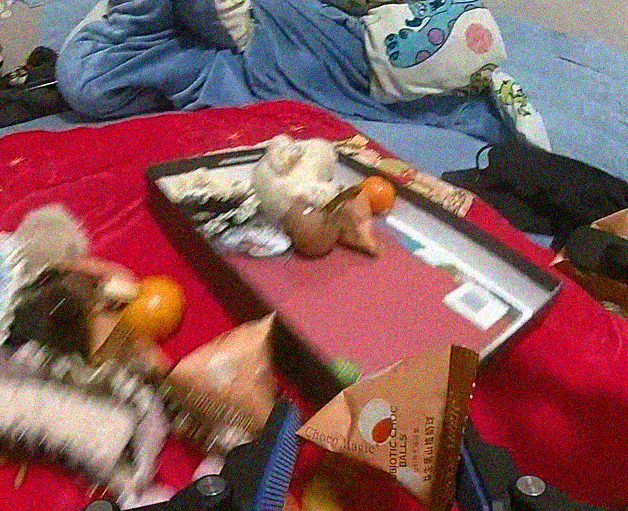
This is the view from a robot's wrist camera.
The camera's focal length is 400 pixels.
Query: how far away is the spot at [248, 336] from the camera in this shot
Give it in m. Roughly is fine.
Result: 0.17 meters
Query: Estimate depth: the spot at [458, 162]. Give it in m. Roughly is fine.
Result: 0.66 meters
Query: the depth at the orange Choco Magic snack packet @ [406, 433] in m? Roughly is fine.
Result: 0.09 meters
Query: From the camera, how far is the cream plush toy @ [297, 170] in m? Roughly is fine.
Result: 0.32 meters
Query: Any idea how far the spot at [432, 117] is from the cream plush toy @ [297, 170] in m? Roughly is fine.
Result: 0.71 meters
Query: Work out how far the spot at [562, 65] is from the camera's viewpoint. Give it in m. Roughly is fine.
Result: 0.81 meters
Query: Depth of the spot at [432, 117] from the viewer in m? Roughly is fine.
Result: 0.90 meters
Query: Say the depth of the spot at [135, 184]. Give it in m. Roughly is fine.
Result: 0.40 meters
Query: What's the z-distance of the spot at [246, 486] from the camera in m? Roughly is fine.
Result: 0.07 meters
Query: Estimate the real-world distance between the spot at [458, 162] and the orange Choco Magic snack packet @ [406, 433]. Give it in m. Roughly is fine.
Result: 0.65 meters
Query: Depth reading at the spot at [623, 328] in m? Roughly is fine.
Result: 0.27 meters
